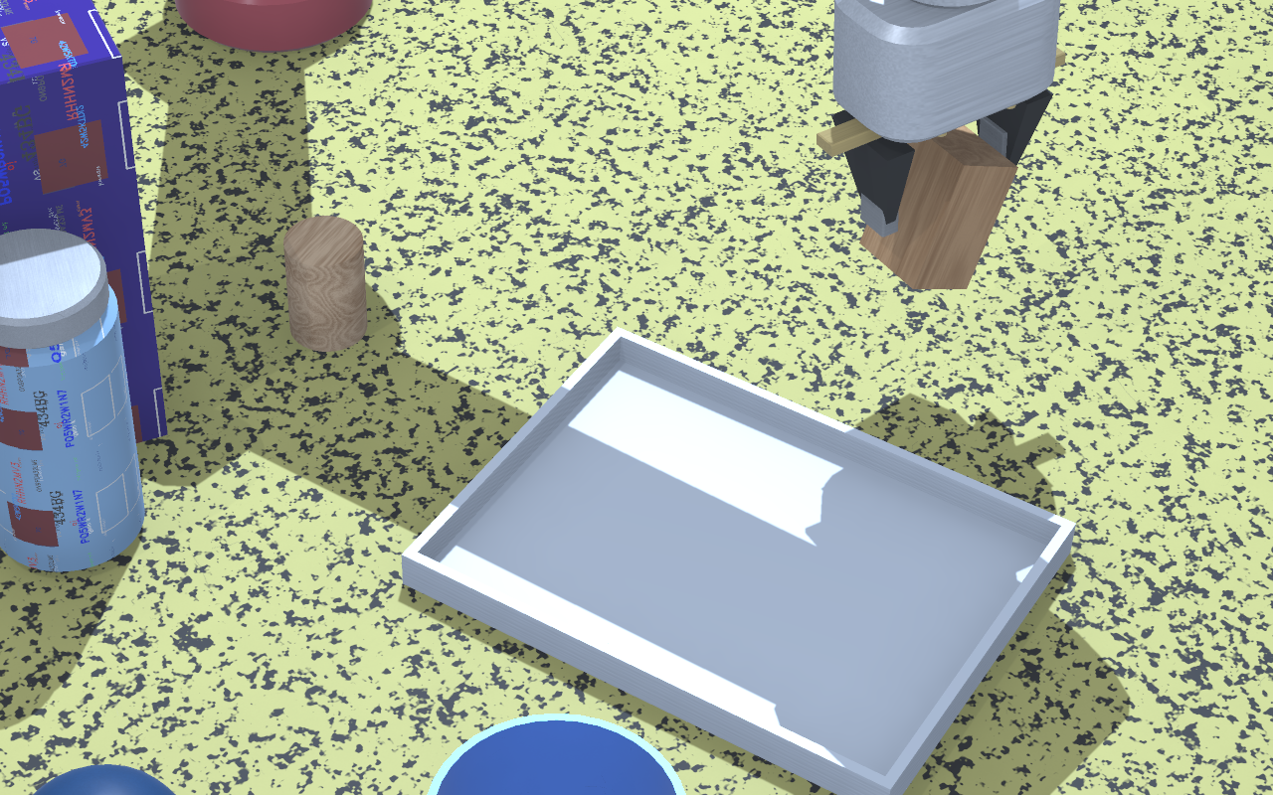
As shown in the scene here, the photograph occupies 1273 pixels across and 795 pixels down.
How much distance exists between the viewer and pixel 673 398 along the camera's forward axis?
116.9 centimetres

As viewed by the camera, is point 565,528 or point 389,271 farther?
point 389,271

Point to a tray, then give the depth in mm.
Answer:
[744,564], 1099 mm

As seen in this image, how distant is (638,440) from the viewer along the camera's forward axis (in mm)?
1150

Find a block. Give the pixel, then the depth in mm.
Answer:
[945,212], 1102 mm

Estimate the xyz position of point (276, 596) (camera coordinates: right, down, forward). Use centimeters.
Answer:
(-14.3, 7.9, 108.3)

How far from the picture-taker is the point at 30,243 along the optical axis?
1026 millimetres

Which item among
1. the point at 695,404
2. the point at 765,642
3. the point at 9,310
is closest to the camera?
the point at 9,310

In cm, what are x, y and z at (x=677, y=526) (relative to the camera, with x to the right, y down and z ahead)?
(1.7, 5.3, 111.4)

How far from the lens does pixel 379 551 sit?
110.3 centimetres

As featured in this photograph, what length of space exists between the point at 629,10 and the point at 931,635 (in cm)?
44.1

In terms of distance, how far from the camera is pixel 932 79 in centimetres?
104.1

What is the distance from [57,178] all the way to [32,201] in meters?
0.013

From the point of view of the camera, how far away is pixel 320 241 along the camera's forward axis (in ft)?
3.831

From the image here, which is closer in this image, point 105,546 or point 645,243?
point 105,546

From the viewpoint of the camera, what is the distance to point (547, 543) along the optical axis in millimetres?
1105

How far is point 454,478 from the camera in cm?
113.4

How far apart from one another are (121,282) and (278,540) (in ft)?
0.398

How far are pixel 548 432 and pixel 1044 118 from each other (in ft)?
1.091
